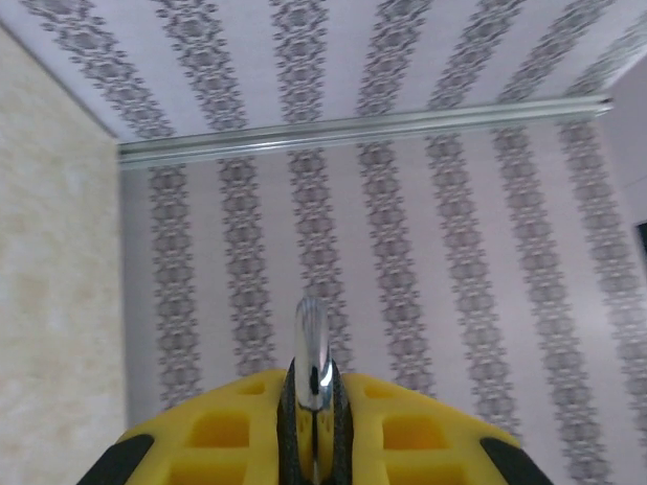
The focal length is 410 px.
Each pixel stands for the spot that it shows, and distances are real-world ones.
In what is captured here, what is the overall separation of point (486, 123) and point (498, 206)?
6.50 inches

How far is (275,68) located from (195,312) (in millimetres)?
432

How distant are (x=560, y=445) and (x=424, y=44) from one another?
696 mm

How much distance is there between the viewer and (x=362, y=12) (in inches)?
20.66

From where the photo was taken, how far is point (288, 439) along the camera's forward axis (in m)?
0.074

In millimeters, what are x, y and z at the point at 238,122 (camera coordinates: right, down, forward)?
(-155, -218, 743)

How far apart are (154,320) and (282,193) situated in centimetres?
32.6

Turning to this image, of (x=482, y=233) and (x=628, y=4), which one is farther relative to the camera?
(x=482, y=233)

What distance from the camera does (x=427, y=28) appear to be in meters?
0.571

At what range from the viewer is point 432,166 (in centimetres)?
79.9

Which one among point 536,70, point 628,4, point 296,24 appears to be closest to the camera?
point 296,24

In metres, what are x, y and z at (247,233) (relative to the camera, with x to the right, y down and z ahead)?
(-0.141, -0.017, 0.764)

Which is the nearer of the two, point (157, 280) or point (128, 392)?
point (128, 392)

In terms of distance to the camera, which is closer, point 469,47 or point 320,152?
point 469,47

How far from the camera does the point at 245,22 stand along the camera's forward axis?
1.683ft

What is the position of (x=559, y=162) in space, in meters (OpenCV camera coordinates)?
(0.458, -0.155, 0.805)

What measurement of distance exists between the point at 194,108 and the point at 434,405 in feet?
2.287

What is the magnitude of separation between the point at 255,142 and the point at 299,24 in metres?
0.280

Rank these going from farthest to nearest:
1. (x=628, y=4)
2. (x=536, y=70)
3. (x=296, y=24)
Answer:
(x=536, y=70) > (x=628, y=4) > (x=296, y=24)

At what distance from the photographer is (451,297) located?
75.2 cm

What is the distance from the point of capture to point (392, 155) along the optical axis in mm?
801

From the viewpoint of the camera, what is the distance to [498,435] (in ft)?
0.217

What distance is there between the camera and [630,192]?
2095mm
